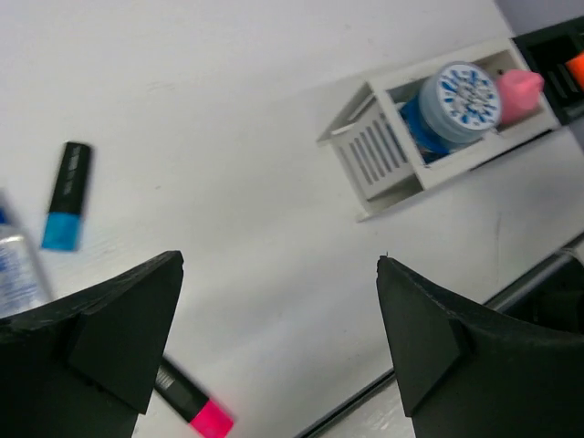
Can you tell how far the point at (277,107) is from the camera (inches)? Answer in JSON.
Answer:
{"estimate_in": 16.5}
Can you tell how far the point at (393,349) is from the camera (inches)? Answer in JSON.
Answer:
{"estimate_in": 4.8}
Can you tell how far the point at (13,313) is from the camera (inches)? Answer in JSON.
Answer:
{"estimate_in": 11.1}
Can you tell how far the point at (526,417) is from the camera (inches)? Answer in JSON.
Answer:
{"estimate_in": 2.3}
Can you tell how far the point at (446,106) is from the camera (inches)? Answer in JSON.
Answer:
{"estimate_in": 10.8}
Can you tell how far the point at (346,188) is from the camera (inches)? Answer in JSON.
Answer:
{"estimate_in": 16.6}
